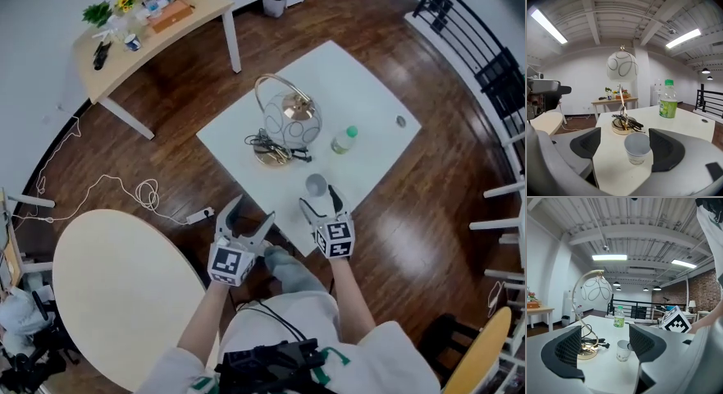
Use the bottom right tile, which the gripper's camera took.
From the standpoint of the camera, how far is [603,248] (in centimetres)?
172.5

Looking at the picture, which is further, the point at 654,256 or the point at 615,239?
the point at 654,256

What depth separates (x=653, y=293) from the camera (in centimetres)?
546.8

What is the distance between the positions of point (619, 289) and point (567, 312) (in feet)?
12.81

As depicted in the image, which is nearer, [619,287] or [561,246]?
[561,246]

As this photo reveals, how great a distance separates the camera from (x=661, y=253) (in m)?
2.66

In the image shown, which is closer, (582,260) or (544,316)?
(544,316)

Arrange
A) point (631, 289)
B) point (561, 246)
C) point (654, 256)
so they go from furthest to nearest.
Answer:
point (631, 289), point (654, 256), point (561, 246)

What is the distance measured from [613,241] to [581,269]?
2020 millimetres

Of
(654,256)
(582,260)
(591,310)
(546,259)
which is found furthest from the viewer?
(591,310)

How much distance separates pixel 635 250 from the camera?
2.64 m

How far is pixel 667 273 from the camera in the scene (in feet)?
13.80

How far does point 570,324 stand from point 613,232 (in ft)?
10.17

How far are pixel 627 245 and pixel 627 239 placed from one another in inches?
11.28

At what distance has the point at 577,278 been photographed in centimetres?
256.8

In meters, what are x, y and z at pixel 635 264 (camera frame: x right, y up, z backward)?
(0.605, 1.613, -3.418)

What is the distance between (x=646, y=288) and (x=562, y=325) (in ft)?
17.65

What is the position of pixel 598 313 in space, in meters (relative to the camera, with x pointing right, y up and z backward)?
(-1.622, -1.163, -4.016)

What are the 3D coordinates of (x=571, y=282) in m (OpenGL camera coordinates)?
(-2.131, 0.534, -2.176)

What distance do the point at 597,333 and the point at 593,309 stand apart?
4.92 m

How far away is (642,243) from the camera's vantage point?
7.056ft

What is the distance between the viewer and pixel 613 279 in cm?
523.6

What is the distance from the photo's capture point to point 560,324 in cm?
143.1
